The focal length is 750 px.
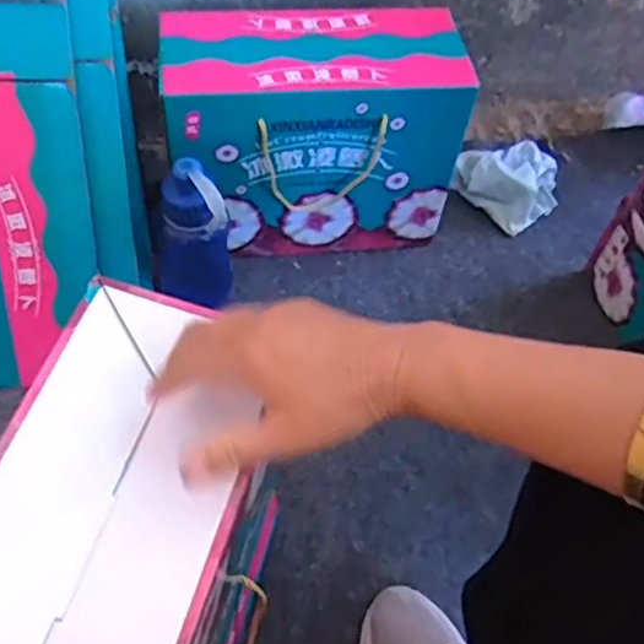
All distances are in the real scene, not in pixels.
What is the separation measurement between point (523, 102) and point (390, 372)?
0.931m

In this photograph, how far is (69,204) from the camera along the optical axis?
2.489 ft

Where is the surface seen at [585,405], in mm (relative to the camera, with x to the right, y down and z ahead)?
(116, 37, 329)

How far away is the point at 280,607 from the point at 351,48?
0.602 m

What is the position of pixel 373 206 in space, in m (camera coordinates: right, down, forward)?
(0.066, -0.147, 0.954)

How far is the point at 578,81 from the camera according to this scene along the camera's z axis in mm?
1191

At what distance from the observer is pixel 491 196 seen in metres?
1.059

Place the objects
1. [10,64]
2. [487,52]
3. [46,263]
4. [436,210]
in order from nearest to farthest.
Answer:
1. [10,64]
2. [46,263]
3. [436,210]
4. [487,52]

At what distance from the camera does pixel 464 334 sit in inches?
14.53

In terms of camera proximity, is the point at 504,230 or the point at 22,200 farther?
the point at 504,230

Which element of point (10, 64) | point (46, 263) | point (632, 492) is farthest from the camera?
point (46, 263)

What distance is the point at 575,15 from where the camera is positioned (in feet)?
3.550

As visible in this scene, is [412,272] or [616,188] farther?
[616,188]

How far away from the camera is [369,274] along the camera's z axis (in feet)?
3.275

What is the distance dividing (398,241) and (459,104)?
0.766 ft

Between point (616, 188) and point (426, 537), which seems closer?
point (426, 537)

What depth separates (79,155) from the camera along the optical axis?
73.8 centimetres

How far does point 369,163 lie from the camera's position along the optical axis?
88.1 cm

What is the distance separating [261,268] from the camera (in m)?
0.983

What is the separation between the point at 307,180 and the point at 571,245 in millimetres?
399

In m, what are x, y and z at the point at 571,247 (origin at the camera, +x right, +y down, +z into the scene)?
(0.347, -0.104, 1.041)

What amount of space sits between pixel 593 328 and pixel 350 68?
1.521ft

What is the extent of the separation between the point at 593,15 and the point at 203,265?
2.265 ft
